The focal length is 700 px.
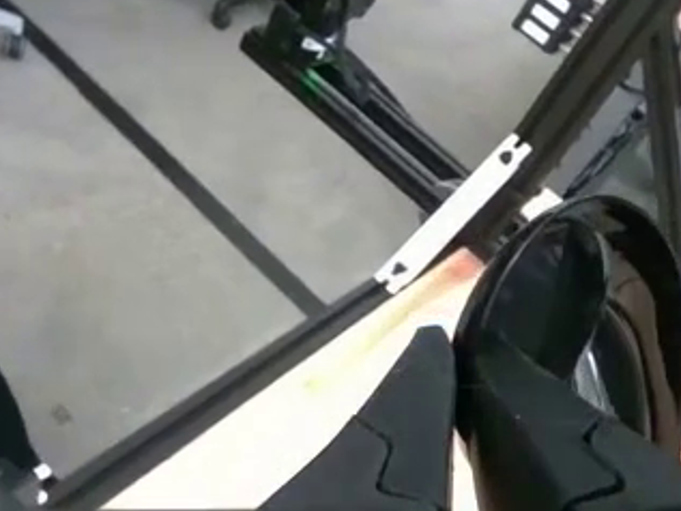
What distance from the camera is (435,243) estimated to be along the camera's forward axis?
20.36 inches

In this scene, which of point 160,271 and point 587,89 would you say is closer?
point 587,89

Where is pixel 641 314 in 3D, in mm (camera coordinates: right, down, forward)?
(63, 12, 141)

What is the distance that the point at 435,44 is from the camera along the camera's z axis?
2.926 m

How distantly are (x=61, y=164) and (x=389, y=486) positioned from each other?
1.715 metres

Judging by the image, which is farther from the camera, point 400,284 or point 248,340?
point 248,340

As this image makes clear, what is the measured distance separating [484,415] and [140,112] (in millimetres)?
1913

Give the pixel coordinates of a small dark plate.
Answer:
(548, 303)

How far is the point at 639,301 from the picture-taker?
141 mm

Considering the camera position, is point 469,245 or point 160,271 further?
point 160,271

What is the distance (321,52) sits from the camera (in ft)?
2.092

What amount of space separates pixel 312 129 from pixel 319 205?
350 mm

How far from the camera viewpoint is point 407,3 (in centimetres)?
311.8

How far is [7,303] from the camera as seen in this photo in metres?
1.338

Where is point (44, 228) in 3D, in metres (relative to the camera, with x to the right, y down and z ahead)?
(-0.601, -0.056, 1.493)

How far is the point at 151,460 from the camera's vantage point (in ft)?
1.140

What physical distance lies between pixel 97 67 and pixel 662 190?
1.769m

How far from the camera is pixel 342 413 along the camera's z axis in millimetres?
414
